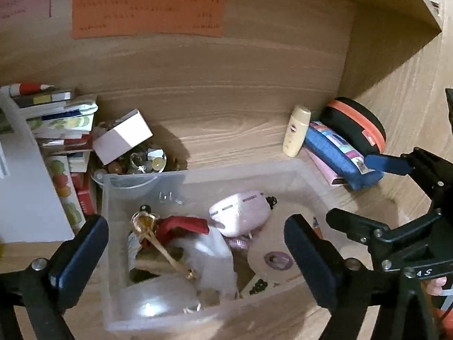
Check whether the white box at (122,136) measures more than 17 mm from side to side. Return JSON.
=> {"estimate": true}
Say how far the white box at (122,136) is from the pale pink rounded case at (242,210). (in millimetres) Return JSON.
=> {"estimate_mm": 158}
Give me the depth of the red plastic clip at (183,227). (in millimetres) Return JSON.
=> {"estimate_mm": 180}
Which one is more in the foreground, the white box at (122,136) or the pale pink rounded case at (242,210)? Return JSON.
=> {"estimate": "pale pink rounded case"}
